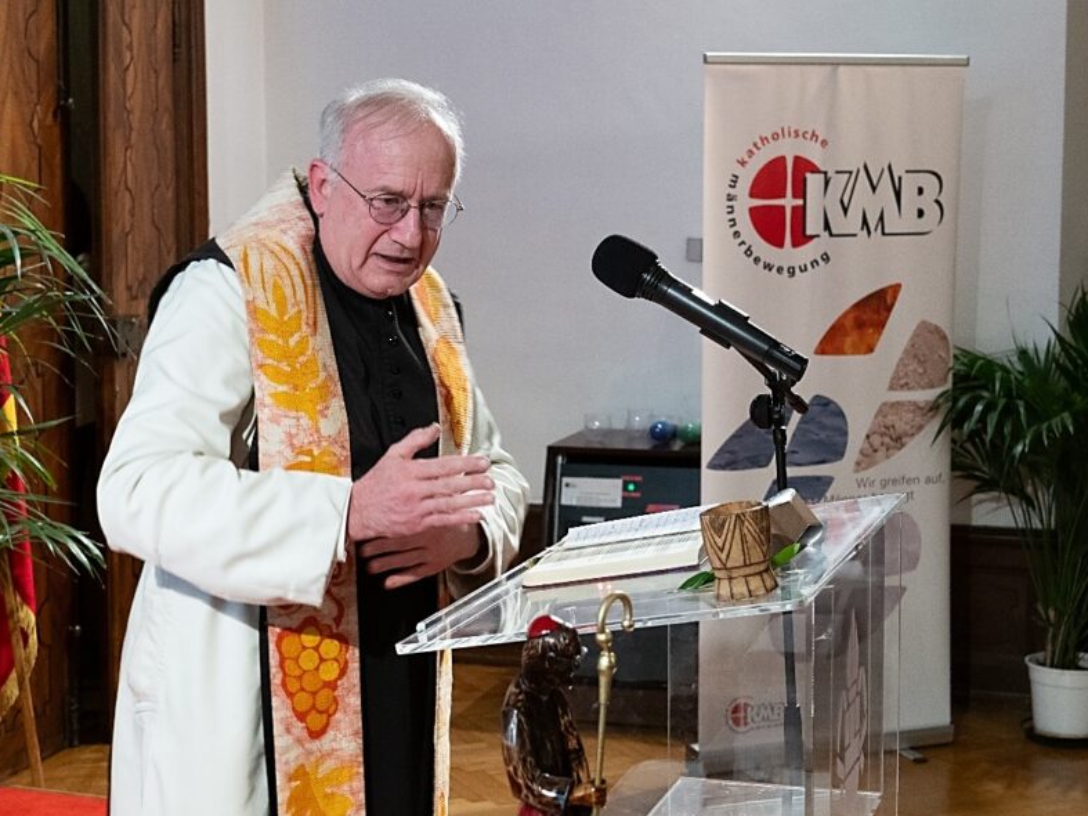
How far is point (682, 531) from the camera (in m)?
2.27
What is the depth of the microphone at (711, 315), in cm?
252.5
